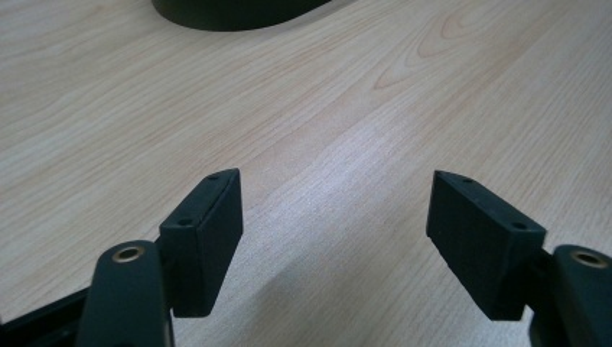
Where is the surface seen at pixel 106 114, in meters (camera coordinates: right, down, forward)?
(-0.113, -0.033, 0.175)

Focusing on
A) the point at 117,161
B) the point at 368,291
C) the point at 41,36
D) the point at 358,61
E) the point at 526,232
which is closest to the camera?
the point at 526,232

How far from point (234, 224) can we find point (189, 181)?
67mm

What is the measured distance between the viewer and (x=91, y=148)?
16.1 cm

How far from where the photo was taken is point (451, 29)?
224mm

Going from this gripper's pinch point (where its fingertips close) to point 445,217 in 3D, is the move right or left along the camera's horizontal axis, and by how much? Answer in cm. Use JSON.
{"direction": "right", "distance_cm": 3.1}

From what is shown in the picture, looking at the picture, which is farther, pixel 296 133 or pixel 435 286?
pixel 296 133

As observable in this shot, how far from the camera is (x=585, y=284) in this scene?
56 mm

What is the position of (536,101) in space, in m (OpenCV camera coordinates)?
(0.131, -0.041, 0.177)

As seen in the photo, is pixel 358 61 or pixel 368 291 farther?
pixel 358 61

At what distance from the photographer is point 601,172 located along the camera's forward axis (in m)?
0.147

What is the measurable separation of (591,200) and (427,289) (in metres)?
0.090

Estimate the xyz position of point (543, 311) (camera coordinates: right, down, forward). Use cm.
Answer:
(4.8, 2.8, 6.3)

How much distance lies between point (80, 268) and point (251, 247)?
6.8cm

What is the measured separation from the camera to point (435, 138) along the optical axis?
162 millimetres

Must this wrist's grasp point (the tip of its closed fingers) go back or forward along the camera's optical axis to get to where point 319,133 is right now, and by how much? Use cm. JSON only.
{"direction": "forward", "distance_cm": 5.1}

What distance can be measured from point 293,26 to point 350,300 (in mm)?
193

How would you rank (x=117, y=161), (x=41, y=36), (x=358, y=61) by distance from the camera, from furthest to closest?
(x=41, y=36)
(x=358, y=61)
(x=117, y=161)

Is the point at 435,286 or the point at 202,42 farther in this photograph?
the point at 202,42

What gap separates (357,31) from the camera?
22.4 cm

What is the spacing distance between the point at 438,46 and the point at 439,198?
0.518ft

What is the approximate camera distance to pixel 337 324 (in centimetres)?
11.0

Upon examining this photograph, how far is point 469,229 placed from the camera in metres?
0.080

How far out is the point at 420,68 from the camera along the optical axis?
197 mm

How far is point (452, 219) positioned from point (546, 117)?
129 mm

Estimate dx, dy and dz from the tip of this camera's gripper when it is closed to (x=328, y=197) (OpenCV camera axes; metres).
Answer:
(0.000, 0.003, 0.028)

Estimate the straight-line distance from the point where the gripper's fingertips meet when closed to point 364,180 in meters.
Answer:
0.038
